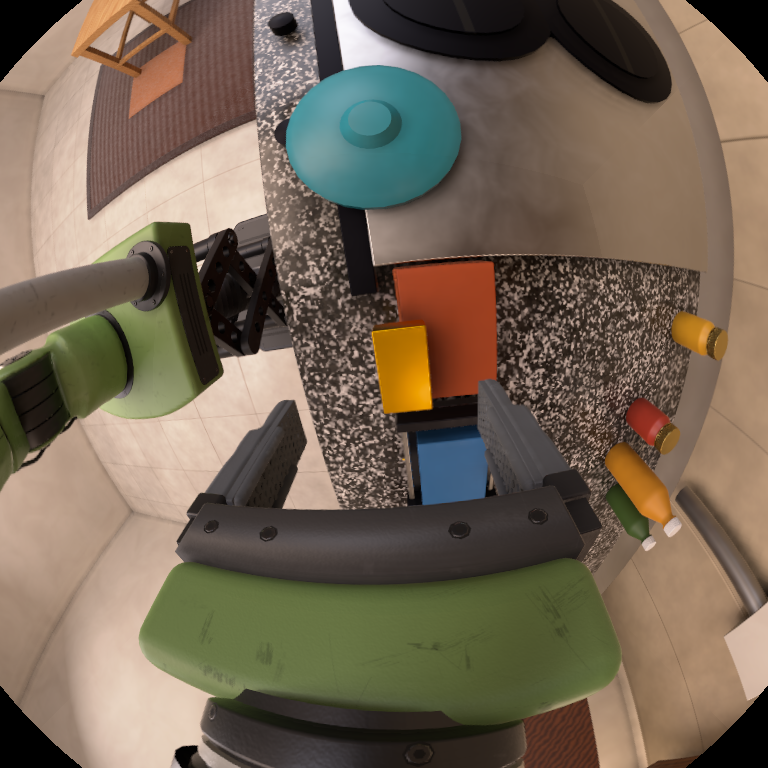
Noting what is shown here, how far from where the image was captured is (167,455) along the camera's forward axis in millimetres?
1717

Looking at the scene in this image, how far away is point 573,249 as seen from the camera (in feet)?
0.87

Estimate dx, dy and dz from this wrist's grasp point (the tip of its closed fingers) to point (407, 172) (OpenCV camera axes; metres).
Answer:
(0.020, -0.215, 0.075)

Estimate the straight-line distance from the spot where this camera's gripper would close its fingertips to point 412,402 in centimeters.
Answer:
13.4

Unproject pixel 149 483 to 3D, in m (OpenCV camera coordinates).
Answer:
(-2.051, 0.870, 1.895)

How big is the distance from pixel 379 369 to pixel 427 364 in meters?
0.04

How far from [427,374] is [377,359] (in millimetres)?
48

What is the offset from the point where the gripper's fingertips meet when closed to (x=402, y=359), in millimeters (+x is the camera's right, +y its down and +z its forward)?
(15, -38, 113)

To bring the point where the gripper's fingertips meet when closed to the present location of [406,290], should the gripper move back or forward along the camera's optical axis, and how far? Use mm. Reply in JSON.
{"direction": "forward", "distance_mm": 119}

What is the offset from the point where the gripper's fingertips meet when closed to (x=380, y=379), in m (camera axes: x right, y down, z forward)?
(-0.005, -0.020, 0.123)

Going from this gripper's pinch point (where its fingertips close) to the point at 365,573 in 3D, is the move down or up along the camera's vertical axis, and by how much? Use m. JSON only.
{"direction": "down", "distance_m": 0.021}

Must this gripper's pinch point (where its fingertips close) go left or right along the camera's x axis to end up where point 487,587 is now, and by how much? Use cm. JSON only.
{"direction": "right", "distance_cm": 1.7}

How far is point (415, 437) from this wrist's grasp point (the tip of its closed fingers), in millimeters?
248

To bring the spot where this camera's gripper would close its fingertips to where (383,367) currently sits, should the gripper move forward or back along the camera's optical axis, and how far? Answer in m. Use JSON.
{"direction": "forward", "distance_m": 0.117}

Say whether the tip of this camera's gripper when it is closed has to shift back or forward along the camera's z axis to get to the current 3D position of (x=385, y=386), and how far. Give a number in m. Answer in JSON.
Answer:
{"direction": "forward", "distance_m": 0.125}

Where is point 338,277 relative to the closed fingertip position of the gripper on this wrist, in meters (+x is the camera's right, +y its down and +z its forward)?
(-0.055, -0.140, 0.173)

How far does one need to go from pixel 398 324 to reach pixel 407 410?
8.4 centimetres

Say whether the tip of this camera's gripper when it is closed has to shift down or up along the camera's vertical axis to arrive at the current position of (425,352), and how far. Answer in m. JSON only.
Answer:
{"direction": "up", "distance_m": 0.044}

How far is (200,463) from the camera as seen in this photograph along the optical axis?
1711mm

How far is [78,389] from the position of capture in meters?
0.23
